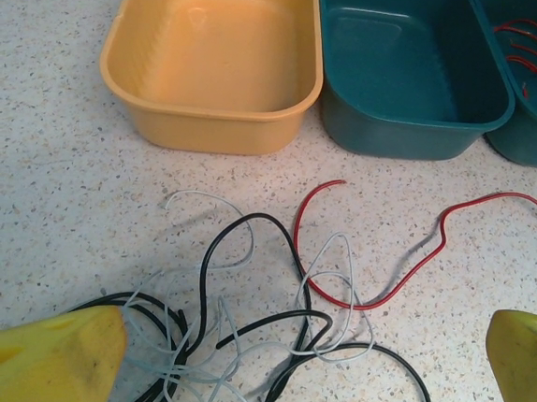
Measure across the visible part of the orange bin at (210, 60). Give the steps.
Physical span ≈ 16.1 cm
Edges: (101, 62), (321, 62)
Span in the image = 321 − 101 = 220 px
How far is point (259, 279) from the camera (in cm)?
26.2
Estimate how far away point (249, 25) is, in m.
0.40
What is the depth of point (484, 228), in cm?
31.2
